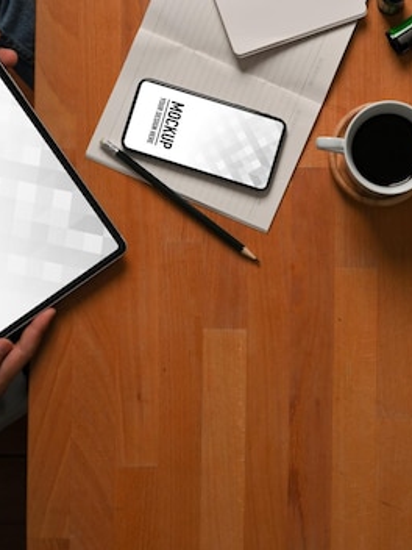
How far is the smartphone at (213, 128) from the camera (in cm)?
69.4
